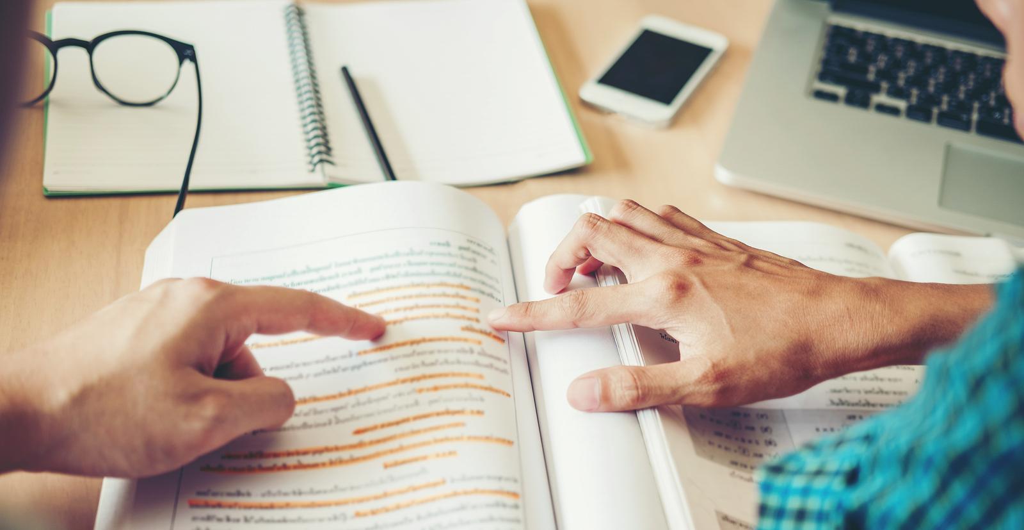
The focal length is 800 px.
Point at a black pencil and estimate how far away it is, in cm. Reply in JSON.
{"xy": [368, 125], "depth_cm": 52.6}
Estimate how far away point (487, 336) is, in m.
0.411
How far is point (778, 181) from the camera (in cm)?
52.2
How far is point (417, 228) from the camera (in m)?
0.433
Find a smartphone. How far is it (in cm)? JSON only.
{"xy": [655, 71], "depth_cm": 59.5}
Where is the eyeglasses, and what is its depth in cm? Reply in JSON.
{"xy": [124, 74], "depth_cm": 54.9}
